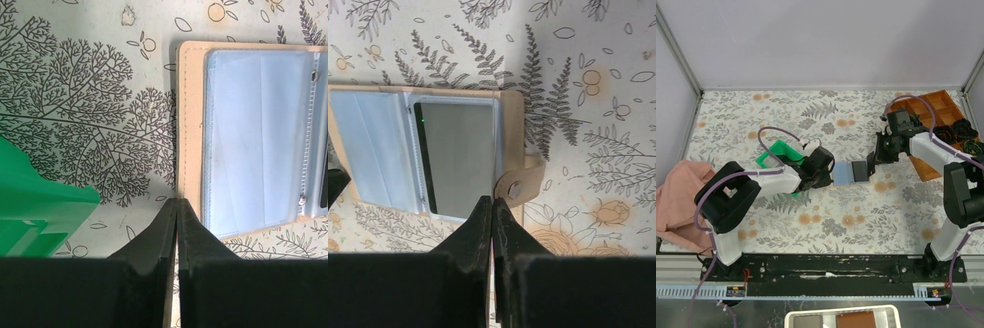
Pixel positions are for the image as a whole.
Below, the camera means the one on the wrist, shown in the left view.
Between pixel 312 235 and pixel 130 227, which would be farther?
pixel 312 235

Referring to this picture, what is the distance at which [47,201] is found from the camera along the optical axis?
77 mm

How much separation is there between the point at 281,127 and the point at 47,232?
0.126 meters

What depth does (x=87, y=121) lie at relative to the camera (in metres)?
0.128

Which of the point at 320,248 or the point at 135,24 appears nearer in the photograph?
the point at 135,24

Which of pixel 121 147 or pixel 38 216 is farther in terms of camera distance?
pixel 121 147

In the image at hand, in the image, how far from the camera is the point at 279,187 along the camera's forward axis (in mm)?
168

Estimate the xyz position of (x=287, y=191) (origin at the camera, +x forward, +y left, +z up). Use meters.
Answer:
(0.170, -0.074, -0.016)

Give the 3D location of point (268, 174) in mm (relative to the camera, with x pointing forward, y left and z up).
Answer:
(162, -59, -6)

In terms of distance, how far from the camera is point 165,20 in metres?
0.127

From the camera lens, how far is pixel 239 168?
0.509ft

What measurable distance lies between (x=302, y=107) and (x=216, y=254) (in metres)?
0.116

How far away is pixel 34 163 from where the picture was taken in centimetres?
12.6

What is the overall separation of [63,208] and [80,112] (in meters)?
0.053

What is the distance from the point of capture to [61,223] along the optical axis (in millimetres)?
91

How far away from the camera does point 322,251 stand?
19.9 cm

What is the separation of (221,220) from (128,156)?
0.064m

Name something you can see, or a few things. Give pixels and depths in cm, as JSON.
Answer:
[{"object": "card holder", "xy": [256, 136], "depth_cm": 15.4}]
